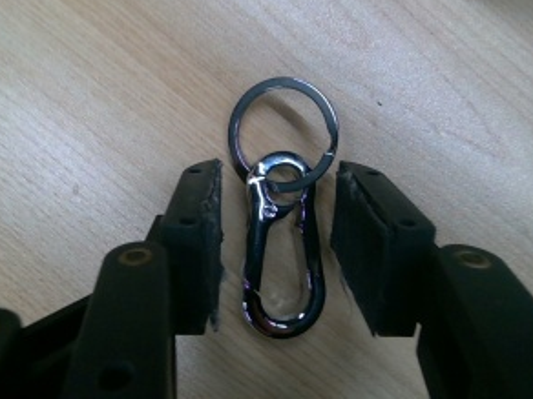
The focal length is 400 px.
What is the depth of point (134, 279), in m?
0.064
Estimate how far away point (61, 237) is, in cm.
11.3
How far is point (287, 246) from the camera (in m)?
0.110
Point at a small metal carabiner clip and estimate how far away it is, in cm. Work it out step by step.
Location: (269, 212)
Edge pixels: (283, 152), (283, 337)
Size in pixels = 337 - 152 = 185 px
Actual size: about 5.0 cm
Distance from the camera = focal length * actual size / size in pixels = 400 * 5.0 / 185 = 10.8 cm
